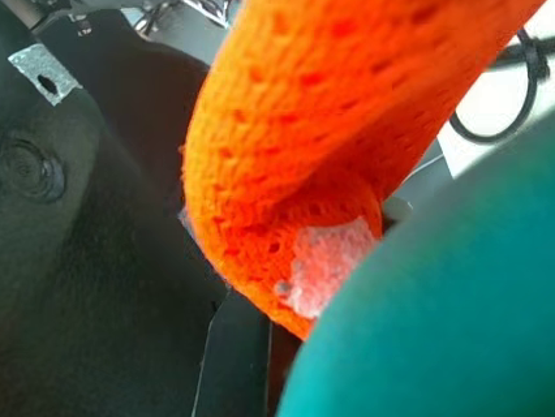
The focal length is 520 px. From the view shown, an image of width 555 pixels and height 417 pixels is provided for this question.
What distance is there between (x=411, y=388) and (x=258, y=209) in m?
0.030

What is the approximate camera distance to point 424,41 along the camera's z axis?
0.223 ft

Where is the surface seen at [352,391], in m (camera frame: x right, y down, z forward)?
(0.009, 0.022, 0.064)

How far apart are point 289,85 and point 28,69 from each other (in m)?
0.149

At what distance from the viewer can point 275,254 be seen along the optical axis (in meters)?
0.072

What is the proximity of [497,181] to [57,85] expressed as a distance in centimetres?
17.4

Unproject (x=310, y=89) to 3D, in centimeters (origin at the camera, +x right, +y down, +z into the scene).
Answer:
(0.5, -1.7, 7.1)

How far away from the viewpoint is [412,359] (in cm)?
6.0

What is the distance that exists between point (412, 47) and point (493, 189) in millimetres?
22

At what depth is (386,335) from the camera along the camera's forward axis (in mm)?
62

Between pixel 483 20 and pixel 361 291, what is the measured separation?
41mm

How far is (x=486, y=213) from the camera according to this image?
0.060 m

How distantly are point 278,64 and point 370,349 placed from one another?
3.9 centimetres

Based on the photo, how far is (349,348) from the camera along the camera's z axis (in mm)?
65

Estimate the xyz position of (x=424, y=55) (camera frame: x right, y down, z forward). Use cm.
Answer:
(2.1, -2.2, 7.0)

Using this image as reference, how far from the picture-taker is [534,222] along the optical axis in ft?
0.188

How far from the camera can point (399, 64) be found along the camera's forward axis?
70 millimetres

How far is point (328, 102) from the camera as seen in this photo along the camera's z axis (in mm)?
73
